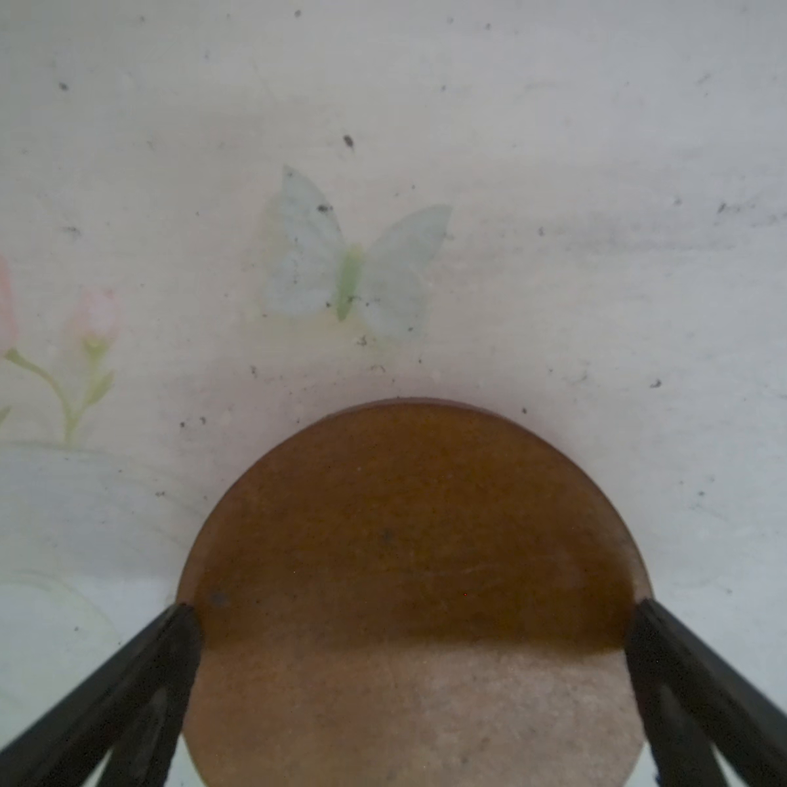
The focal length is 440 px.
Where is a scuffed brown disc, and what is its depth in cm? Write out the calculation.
Pixel: (414, 580)
Endpoints: (179, 593), (649, 593)
Apparent span = 649 - 179 = 470 px
Physical span ≈ 10.4 cm
Distance = focal length * physical span / apparent span = 440 * 10.4 / 470 = 9.7 cm
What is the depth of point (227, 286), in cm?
10.5
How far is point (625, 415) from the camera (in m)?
0.106
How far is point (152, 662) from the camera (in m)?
0.080
